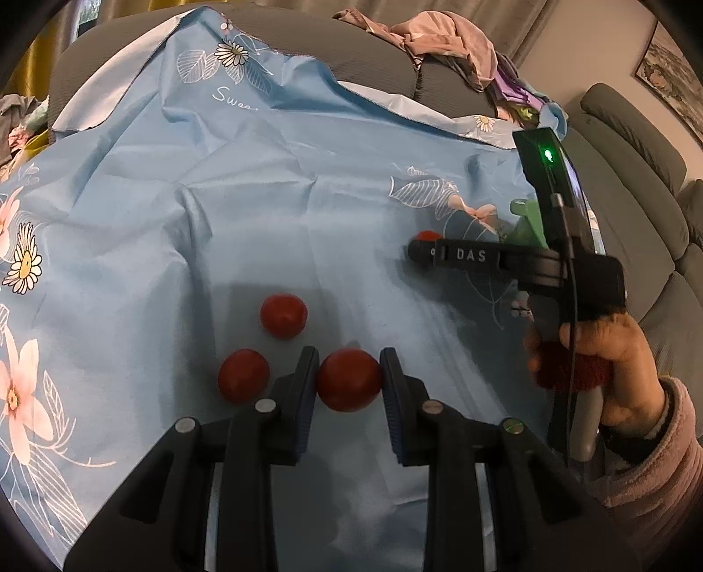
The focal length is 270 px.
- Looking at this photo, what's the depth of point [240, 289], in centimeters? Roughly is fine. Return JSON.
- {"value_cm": 17}
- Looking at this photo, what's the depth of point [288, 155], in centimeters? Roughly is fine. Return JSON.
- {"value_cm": 24}
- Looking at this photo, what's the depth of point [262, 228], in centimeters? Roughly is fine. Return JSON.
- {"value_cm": 20}
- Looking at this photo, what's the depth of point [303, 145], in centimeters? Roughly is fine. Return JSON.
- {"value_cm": 29}
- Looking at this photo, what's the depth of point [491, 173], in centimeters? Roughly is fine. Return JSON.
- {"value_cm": 48}
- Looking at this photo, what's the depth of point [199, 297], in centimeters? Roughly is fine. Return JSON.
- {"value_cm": 15}
